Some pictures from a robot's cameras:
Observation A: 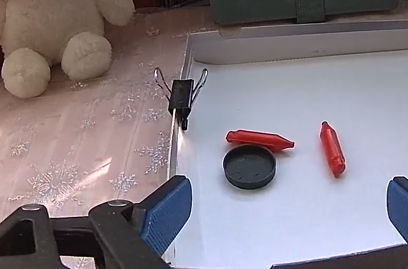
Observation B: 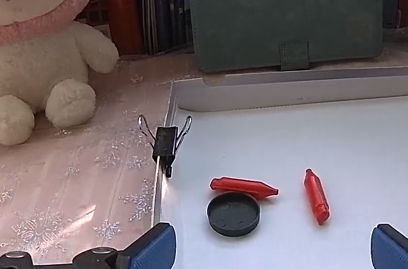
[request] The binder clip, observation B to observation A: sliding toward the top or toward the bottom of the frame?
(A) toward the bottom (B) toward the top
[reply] (B) toward the top
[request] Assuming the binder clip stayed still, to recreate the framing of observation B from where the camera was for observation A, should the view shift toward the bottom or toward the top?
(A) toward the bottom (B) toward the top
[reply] (B) toward the top
